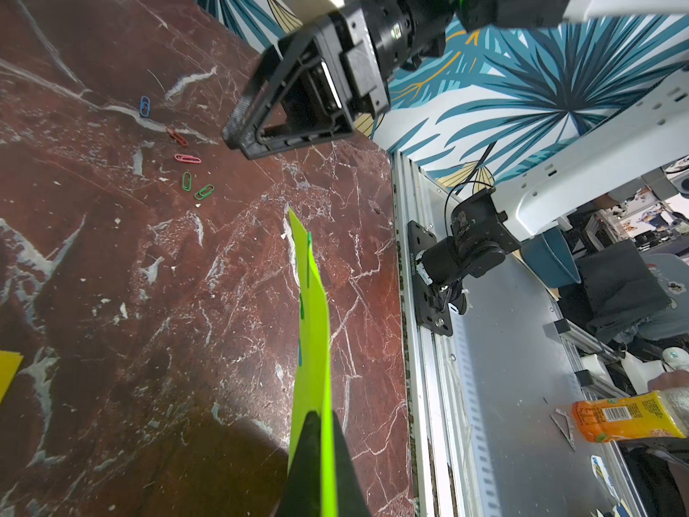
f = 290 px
What's the z-distance of the blue loose clip at (145, 107) from the camera? Measure in mm.
308 mm

What's the camera's distance to the spot at pixel (382, 211)? Measure in mm.
526 mm

In this image, which is closer: the spot at pixel (192, 350) or the spot at pixel (326, 418)?
The spot at pixel (326, 418)

